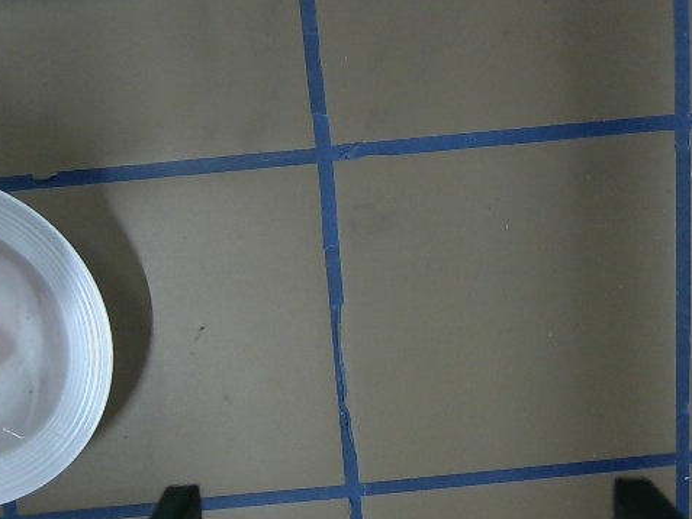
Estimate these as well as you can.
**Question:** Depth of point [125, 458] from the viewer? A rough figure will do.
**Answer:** Approximately 19 in.

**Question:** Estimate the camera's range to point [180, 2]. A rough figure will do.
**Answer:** Approximately 17 in.

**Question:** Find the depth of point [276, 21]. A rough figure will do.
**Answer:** Approximately 17 in.

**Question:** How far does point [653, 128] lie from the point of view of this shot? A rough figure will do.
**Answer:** Approximately 17 in.

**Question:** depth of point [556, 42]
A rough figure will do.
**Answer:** Approximately 17 in.

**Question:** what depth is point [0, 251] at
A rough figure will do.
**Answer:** Approximately 17 in.

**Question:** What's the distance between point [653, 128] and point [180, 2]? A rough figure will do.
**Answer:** Approximately 13 in.

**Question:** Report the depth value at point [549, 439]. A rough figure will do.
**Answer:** Approximately 19 in.

